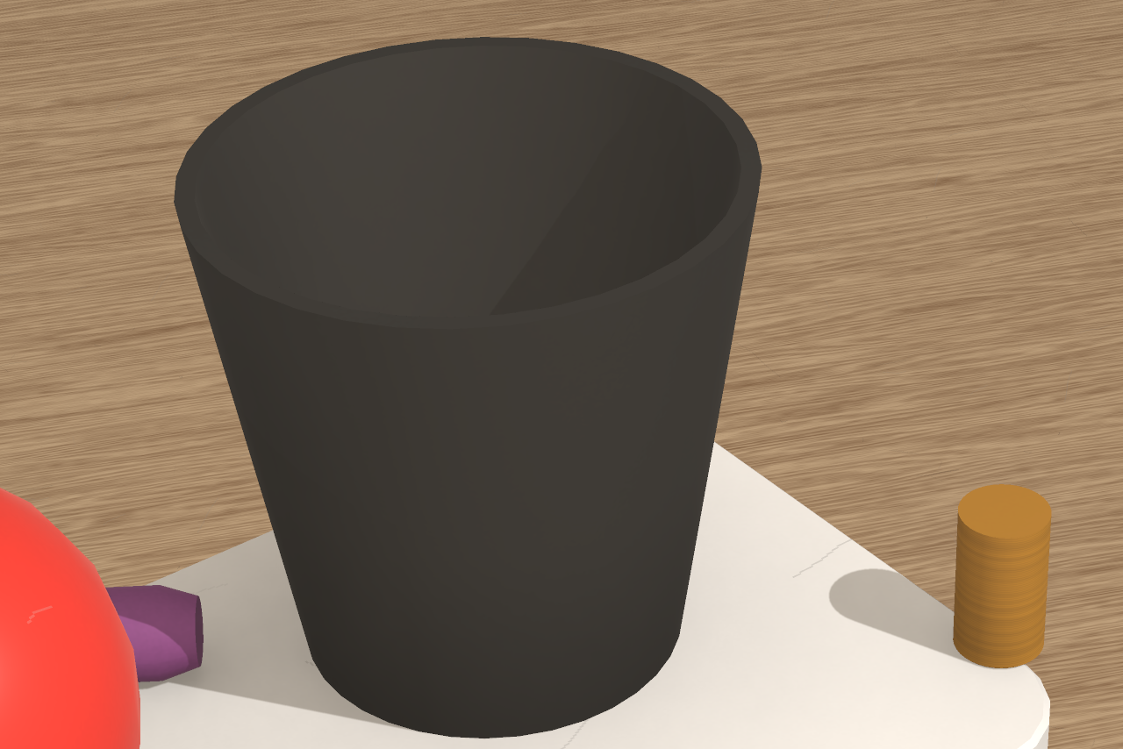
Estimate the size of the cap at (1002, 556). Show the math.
Real size ≈ 2.9 cm
Endpoints: (996, 668), (1006, 484)
Size in pixels = √((1006 - 996)² + (668 - 484)²) = 184 px
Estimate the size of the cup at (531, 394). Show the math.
Real size ≈ 10.7 cm
Endpoints: (424, 41), (625, 699)
Size in pixels = √((625 - 424)² + (699 - 41)²) = 688 px
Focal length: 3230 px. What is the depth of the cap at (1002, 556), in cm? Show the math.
Depth = focal length · real size / size in pixels = 3230 · 2.9 / 184 = 50.9 cm
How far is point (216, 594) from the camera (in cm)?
52.6
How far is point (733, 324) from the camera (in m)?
0.48
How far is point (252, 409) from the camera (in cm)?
47.0
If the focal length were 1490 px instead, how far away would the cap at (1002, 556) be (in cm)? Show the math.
Depth = focal length · real size / size in pixels = 1490 · 2.9 / 184 = 23.5 cm
